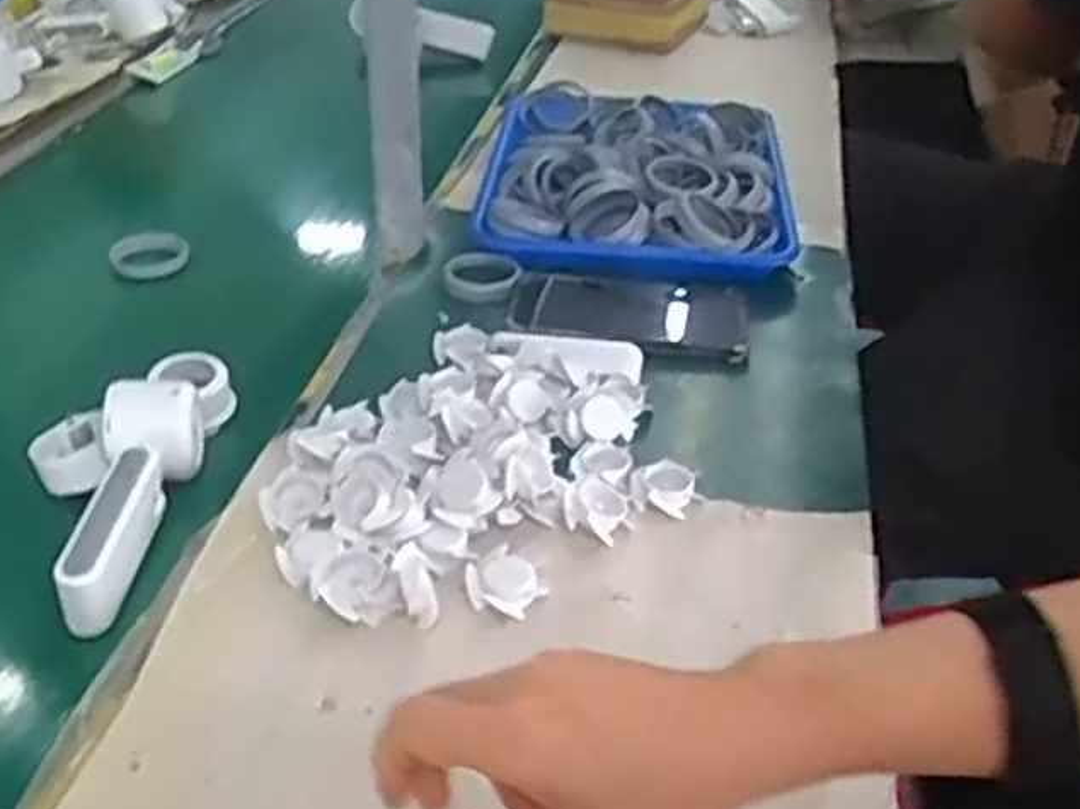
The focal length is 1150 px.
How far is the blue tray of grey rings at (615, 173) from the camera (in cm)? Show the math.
Edges: (478, 191), (797, 222)
Actual size ~ 26.7 cm
Size in the image = sqrt((797 - 478)**2 + (222 - 191)**2) = 321 px
Distance = focal length * actual size / size in the image = 1150 * 26.7 / 321 = 95.7 cm
